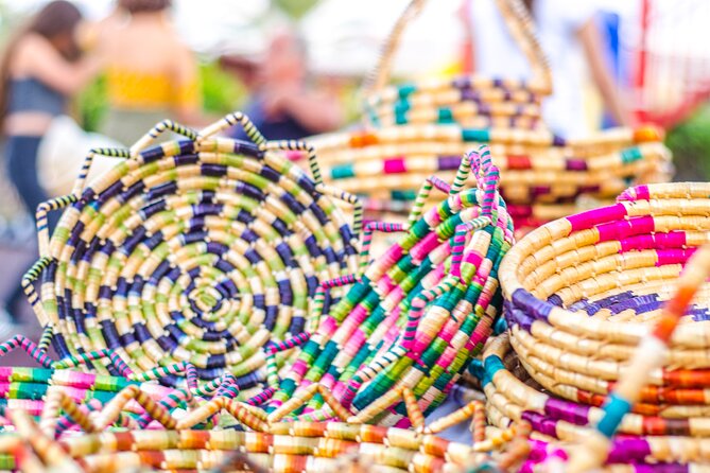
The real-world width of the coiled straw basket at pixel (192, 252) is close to 250 mm.
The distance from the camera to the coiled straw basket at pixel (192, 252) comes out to 907 mm.
